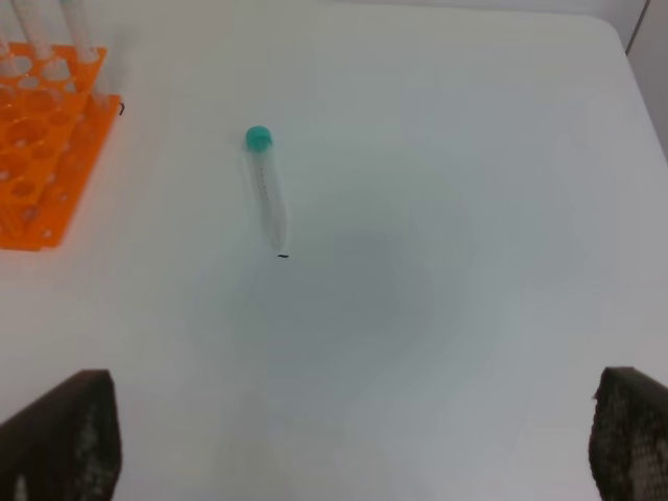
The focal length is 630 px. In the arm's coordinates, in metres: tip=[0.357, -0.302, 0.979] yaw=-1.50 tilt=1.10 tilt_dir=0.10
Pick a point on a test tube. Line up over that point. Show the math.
Test tube: pixel (268, 188)
Spot straight below the gripper: below the image
Offset right in the image ≈ -0.070 m
Offset up in the image ≈ 0.325 m
Image right, in the arm's axes = (cos(yaw), sin(yaw)) = (cos(-1.50), sin(-1.50)) = (0.071, -0.997)
Image up, in the arm's axes = (-sin(yaw), cos(yaw)) = (0.997, 0.071)
Move = offset right * image right + offset up * image up = -0.070 * (0.071, -0.997) + 0.325 * (0.997, 0.071) = (0.319, 0.093) m
New position = tip + move = (0.357, -0.302) + (0.319, 0.093) = (0.676, -0.209) m
Length of the move = sqrt(0.319^2 + 0.093^2) = 0.332 m
Lined up already (within 0.02 m)? 0.332 >= 0.02, so no
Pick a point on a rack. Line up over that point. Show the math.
Rack: pixel (42, 157)
Spot straight below the gripper: below the image
Offset right in the image ≈ -0.227 m
Offset up in the image ≈ 0.305 m
Image right, in the arm's axes = (cos(yaw), sin(yaw)) = (cos(-1.50), sin(-1.50)) = (0.071, -0.997)
Image up, in the arm's axes = (-sin(yaw), cos(yaw)) = (0.997, 0.071)
Move = offset right * image right + offset up * image up = -0.227 * (0.071, -0.997) + 0.305 * (0.997, 0.071) = (0.288, 0.248) m
New position = tip + move = (0.357, -0.302) + (0.288, 0.248) = (0.645, -0.054) m
Length of the move = sqrt(0.288^2 + 0.248^2) = 0.380 m
Lined up already (within 0.02 m)? 0.380 >= 0.02, so no
